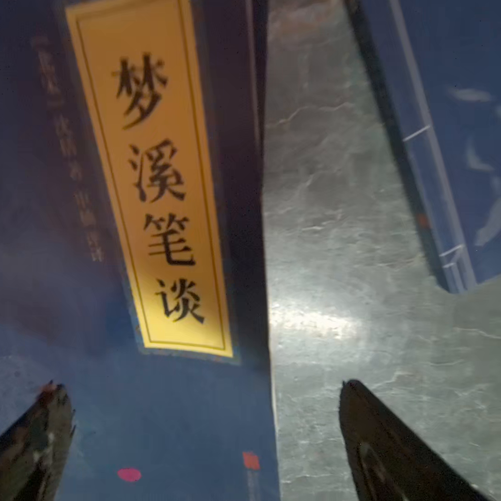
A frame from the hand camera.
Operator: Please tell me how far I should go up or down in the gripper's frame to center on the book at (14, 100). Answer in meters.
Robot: 0.078 meters up
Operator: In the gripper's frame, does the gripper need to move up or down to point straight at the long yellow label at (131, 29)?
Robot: Up
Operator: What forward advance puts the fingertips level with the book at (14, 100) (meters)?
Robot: 0.024 meters
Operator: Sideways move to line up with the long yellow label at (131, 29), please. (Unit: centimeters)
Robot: 1.7 centimeters left
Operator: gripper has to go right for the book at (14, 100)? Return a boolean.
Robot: False
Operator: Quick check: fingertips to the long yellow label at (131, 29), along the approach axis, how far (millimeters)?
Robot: 20 millimeters
